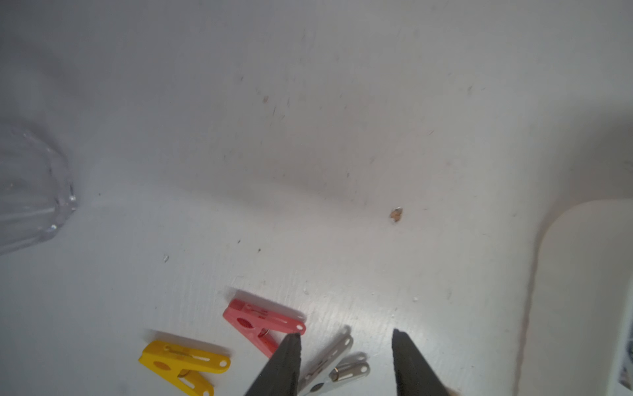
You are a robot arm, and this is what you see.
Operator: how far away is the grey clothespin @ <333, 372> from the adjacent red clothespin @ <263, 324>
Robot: 7.1 centimeters
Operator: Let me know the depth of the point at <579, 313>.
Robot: 14.8 centimeters
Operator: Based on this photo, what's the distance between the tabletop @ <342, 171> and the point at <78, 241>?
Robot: 18.1 centimeters
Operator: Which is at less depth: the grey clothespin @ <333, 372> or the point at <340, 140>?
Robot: the point at <340, 140>
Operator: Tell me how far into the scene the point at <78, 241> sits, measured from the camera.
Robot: 14.5 centimeters
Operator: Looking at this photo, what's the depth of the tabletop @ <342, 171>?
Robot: 15.7 centimeters
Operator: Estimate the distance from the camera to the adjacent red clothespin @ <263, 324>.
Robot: 16.1 centimeters
